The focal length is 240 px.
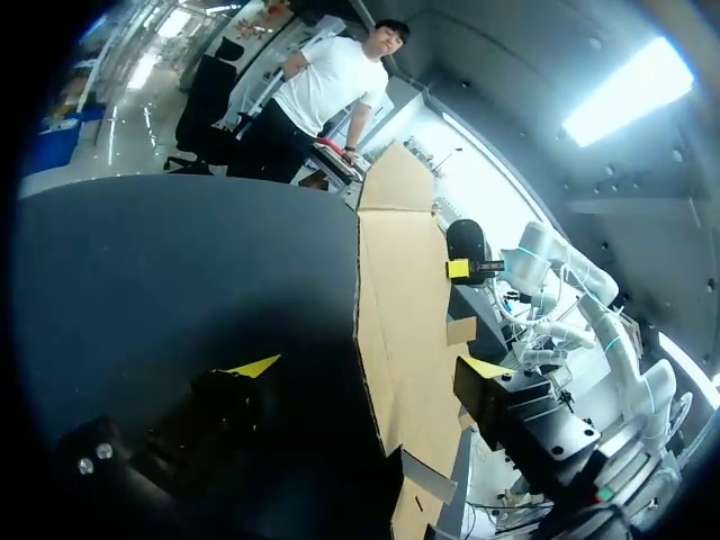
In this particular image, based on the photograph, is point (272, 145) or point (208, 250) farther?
point (272, 145)

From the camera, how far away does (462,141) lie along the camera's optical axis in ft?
12.96

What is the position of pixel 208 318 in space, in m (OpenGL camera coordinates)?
(-0.163, -0.041, -0.195)

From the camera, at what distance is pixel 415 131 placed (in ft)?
13.62

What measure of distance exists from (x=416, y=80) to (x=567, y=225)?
158.24 inches

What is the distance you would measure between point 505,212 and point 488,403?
4.92m

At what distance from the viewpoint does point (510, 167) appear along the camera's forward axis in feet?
11.36

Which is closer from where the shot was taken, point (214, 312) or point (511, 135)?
point (214, 312)

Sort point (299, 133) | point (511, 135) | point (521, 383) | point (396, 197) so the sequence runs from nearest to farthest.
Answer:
point (521, 383) → point (396, 197) → point (299, 133) → point (511, 135)

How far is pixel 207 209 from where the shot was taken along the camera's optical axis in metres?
0.29

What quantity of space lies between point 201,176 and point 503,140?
4.73 metres

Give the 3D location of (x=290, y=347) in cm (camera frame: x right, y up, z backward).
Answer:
(-9.1, -7.8, -25.1)

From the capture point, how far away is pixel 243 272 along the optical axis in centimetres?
27.3

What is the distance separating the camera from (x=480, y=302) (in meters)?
1.48

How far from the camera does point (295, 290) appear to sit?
0.33m

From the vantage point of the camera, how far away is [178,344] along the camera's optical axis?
0.500 feet

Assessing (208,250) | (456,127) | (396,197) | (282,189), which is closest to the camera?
(396,197)

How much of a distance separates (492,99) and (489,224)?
2496 mm

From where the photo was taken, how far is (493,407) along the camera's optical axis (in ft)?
0.23

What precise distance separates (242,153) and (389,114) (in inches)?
142.09

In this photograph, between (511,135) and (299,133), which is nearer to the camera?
(299,133)

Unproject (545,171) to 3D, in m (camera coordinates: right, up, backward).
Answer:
(3.272, 2.010, -3.223)

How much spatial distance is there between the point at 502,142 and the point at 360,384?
15.537ft
